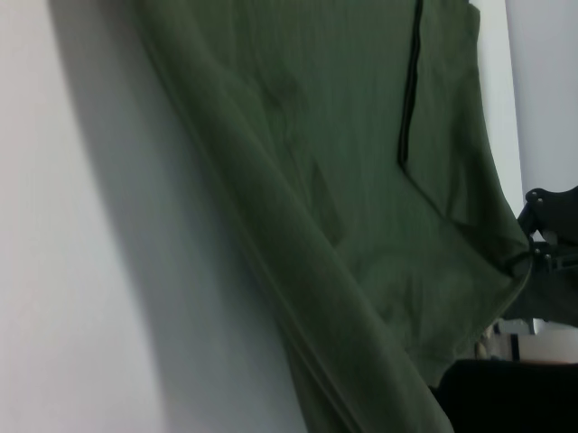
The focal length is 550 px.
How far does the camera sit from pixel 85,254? Its depth is about 261mm.
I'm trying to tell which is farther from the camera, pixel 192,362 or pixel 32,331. Pixel 192,362, by depth.
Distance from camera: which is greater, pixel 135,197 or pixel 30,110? Pixel 135,197 is the farther one.
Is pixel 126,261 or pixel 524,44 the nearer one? Should be pixel 126,261.
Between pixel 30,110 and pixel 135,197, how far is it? Approximately 67mm.
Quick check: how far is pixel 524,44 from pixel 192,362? I'd say 715mm.
